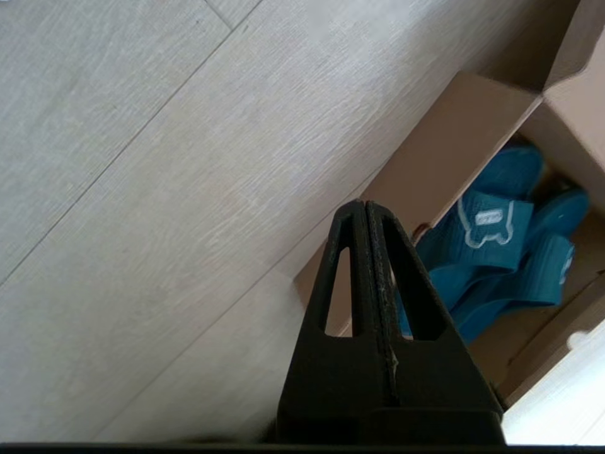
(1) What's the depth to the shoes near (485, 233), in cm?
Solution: That's 44.5 cm.
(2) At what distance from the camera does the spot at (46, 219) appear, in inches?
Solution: Roughly 15.8 in from the viewpoint.
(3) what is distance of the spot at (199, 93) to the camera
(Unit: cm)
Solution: It's 38.1 cm away.
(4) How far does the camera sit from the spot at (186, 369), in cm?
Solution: Estimated at 52.6 cm.
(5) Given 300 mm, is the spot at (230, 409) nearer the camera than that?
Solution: No
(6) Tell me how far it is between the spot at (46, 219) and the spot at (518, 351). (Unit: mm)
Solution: The distance is about 595 mm.
